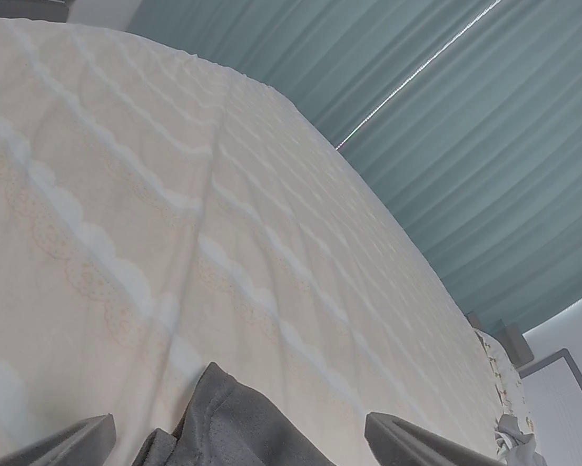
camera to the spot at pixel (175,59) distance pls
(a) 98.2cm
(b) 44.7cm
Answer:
b
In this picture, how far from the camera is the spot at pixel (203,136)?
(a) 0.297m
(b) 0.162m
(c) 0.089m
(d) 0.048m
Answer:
a
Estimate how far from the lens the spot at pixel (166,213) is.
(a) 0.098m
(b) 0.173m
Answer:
b
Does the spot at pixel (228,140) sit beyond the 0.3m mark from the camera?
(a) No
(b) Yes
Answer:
b
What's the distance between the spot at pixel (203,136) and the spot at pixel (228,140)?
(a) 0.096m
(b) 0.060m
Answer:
b
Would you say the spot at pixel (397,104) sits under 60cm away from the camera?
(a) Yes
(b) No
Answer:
b
